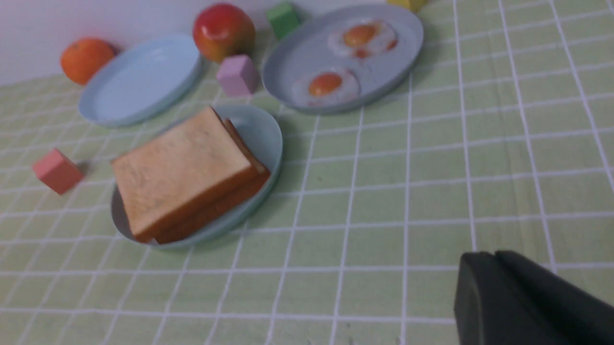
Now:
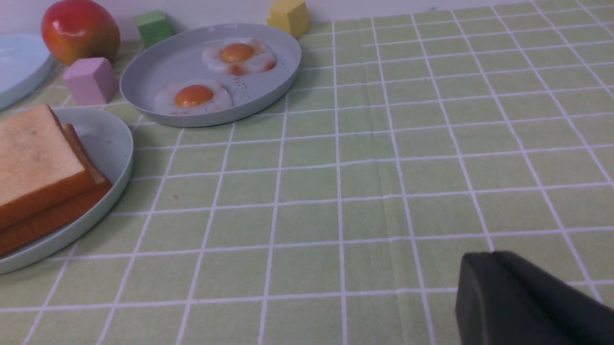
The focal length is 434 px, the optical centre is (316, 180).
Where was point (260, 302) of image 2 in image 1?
[401, 271]
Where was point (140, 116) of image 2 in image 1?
[281, 105]
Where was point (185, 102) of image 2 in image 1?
[318, 91]
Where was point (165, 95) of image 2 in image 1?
[300, 85]
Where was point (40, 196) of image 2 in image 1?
[220, 185]
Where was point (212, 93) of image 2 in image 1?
[340, 79]
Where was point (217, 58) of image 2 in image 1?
[341, 43]
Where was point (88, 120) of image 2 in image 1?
[240, 113]
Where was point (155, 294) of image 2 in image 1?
[314, 263]
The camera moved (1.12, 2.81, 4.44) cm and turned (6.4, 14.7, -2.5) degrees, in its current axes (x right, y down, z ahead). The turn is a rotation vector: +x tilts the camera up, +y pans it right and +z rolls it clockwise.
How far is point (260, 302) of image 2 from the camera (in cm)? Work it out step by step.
Same point in image 1: (401, 271)
Lens distortion: small
Without the rotation = (401, 271) rotated by (-6.4, -14.7, 2.5) degrees = (284, 323)
Disparity in x = 284 - 260 = 24 px
Pixels from centre = 284 - 316 = -32 px
Depth = (focal length * move right - pixels from centre * move ahead) / disparity = (434 * 1.12 - (-32) * 4.44) / 24 = (486.08 - (-142.08)) / 24 = 628.16 / 24 = 26.2 cm
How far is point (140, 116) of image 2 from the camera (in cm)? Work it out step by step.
Same point in image 1: (281, 105)
Lens distortion: small
Without the rotation = (281, 105) rotated by (-6.4, -14.7, 2.5) degrees = (168, 148)
Disparity in y = 148 - 116 = 32 px
Pixels from centre = 148 - 180 = -32 px
Depth = (focal length * move down - pixels from centre * move ahead) / disparity = (434 * 2.81 - (-32) * 4.44) / 32 = (1219.54 - (-142.08)) / 32 = 1361.62 / 32 = 42.6 cm
